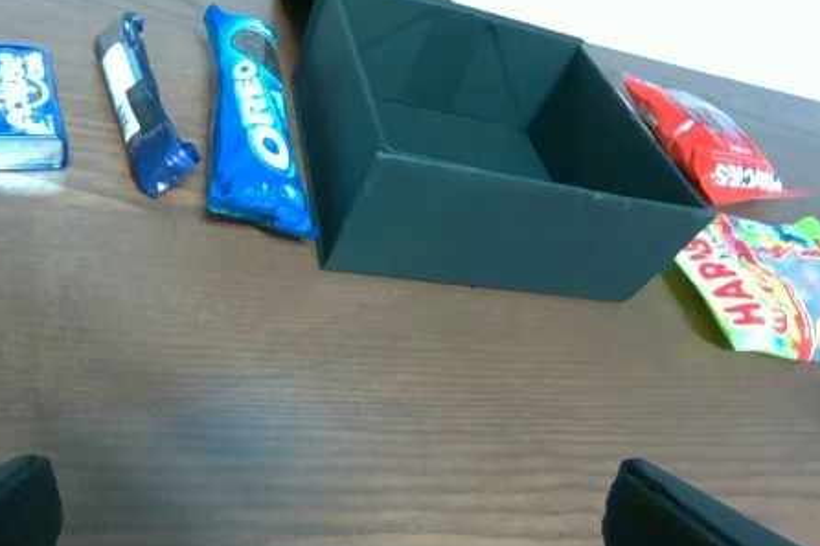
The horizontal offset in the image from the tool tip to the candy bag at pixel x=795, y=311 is 12 inches right.
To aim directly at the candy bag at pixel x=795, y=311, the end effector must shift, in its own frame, down.
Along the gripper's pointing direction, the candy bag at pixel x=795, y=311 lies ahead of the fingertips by 11 inches.
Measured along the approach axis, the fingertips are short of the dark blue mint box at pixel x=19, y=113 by 9 inches.
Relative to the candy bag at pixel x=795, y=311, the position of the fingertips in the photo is lower.
